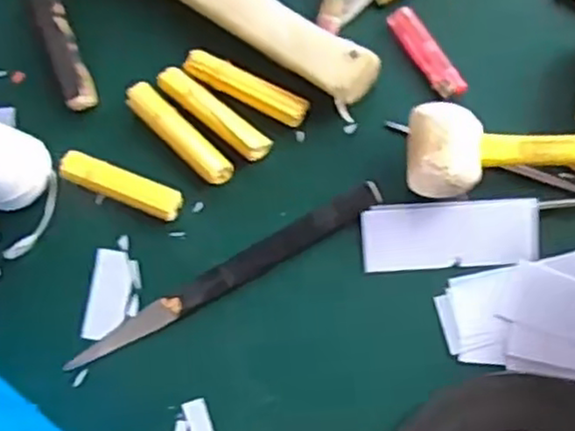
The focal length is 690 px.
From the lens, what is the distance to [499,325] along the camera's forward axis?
1.546 feet

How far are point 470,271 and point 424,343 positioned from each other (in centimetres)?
6.3

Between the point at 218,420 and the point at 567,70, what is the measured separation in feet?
1.236

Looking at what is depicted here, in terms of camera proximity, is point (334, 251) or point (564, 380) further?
point (334, 251)

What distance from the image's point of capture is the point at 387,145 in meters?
0.533

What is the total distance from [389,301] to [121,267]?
214mm

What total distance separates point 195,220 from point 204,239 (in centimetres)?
1.6

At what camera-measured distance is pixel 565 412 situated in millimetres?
449

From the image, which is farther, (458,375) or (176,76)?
(176,76)

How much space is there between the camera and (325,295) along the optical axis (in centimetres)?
52.0

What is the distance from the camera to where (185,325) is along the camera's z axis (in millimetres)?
545

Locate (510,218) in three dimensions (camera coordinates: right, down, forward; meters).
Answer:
(0.160, 0.002, 0.481)

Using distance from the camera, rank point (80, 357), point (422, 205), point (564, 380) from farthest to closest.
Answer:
point (80, 357) > point (422, 205) > point (564, 380)

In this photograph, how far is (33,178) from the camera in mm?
604

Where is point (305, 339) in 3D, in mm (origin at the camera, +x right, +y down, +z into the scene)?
(14, 93, 517)

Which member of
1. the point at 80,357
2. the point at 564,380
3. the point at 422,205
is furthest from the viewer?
the point at 80,357

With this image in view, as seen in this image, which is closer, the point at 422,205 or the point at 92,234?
the point at 422,205

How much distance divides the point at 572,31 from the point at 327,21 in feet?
0.613

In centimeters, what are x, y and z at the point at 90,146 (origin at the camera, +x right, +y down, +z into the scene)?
(-15.1, -5.1, 60.4)

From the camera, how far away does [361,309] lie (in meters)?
0.511

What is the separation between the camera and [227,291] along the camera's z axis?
534 mm

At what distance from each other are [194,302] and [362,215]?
0.144 meters

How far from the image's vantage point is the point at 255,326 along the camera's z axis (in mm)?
526
